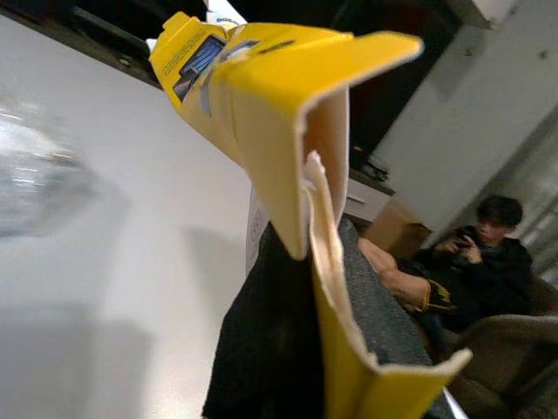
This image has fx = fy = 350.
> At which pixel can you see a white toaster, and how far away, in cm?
Not in view.
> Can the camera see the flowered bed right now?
No.
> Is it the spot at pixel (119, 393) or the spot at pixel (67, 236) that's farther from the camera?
The spot at pixel (67, 236).
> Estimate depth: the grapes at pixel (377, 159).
Grapes not visible.
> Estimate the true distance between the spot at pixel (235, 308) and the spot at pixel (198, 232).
31.3 cm.
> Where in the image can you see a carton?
(288, 148)
